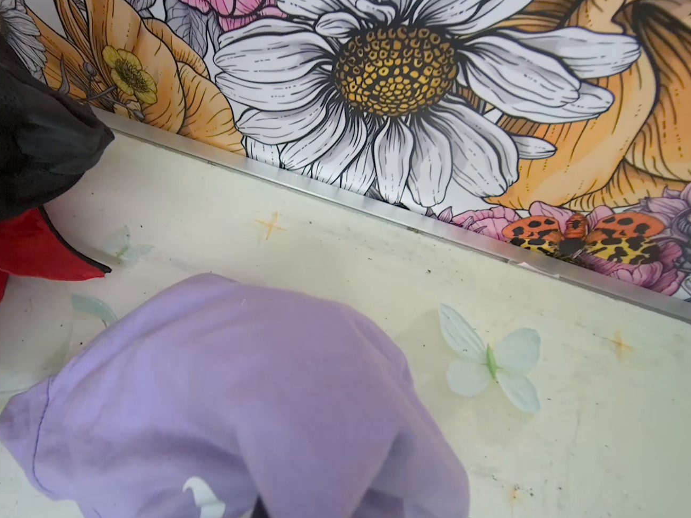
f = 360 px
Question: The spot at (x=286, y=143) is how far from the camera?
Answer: 41.7cm

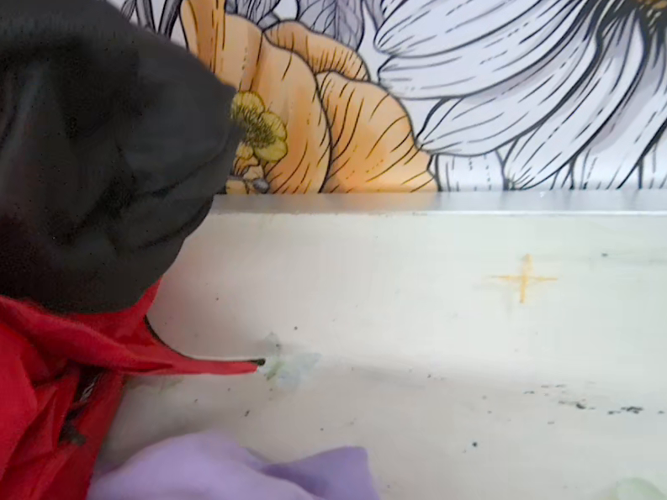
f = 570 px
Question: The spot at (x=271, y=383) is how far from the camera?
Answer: 32.3cm

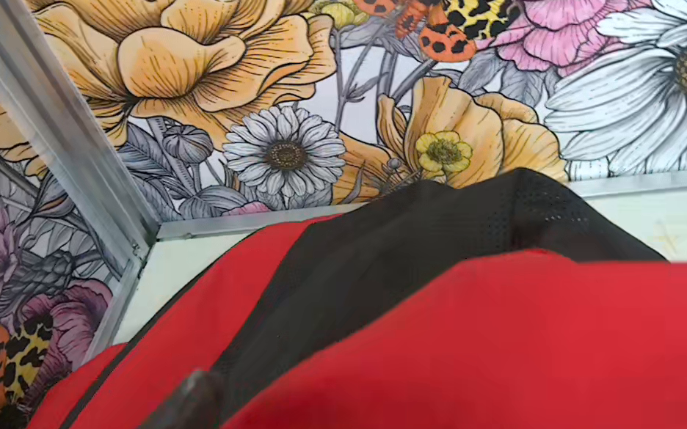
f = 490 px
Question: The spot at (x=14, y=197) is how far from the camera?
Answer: 48.4cm

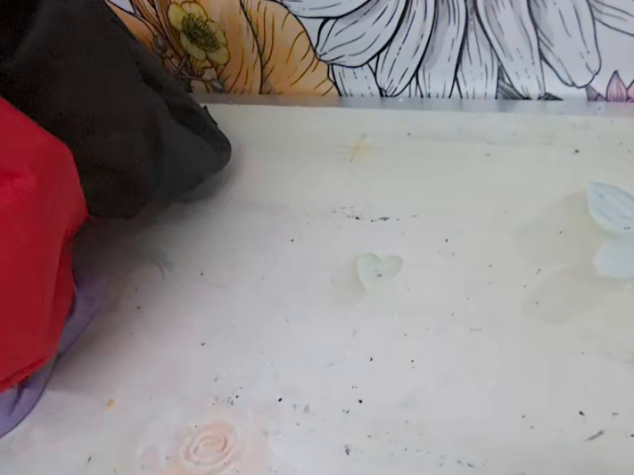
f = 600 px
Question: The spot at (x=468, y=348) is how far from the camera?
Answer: 34.6cm

